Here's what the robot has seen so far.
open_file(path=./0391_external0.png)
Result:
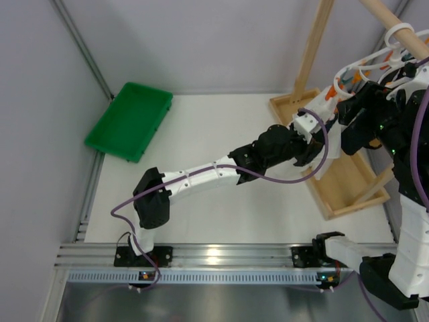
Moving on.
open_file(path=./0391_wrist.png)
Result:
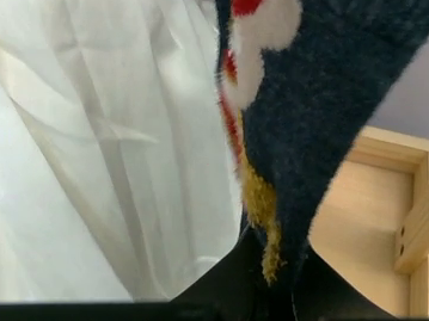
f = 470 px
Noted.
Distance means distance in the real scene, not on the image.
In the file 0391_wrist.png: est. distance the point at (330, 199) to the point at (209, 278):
0.409 m.
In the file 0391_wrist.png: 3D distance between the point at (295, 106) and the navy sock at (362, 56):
0.014 m.
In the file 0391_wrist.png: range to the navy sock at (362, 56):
0.056 m.
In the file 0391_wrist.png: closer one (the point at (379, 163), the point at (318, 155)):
The point at (318, 155).
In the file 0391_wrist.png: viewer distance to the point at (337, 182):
0.496 m.
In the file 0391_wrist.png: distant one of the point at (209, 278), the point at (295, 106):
The point at (209, 278).
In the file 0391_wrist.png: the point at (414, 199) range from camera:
0.478 m.
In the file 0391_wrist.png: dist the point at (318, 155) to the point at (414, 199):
0.458 m.
